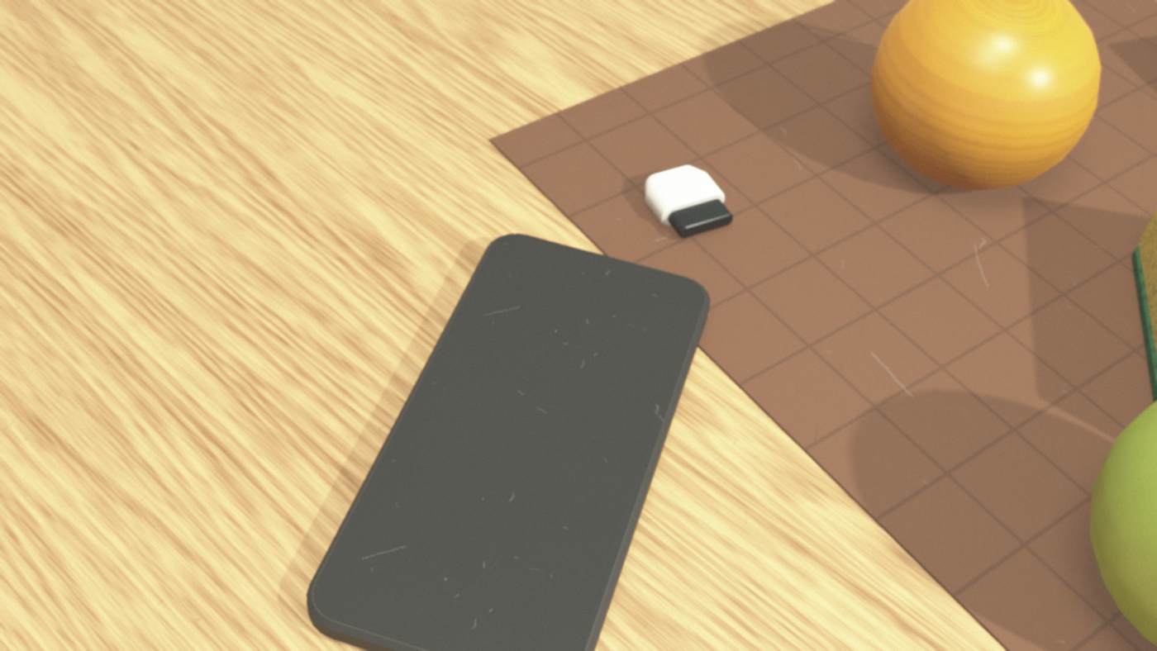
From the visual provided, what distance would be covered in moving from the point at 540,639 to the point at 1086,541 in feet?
0.541

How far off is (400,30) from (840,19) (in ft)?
0.606

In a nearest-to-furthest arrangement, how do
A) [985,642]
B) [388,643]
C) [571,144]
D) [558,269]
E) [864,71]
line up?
[388,643] → [985,642] → [558,269] → [571,144] → [864,71]

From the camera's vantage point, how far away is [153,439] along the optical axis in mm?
392

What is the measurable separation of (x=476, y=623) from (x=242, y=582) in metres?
0.067

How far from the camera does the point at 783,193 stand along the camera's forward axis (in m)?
0.486

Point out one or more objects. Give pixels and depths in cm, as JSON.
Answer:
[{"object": "plug", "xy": [687, 201], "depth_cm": 46.5}]

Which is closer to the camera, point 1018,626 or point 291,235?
point 1018,626

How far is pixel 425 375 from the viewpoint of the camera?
404mm

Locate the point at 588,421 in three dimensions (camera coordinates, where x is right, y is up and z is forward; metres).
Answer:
(0.003, -0.029, 0.397)

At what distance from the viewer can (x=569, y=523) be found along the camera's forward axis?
37.2cm

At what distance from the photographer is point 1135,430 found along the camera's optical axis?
35.1 centimetres

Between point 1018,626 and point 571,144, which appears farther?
point 571,144

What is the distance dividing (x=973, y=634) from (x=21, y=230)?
32.8 centimetres

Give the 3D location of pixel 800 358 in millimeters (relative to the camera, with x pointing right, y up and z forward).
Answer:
(72, -11, 431)

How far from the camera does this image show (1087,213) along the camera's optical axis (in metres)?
0.490

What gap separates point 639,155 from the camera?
0.495 meters

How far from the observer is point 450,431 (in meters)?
0.391
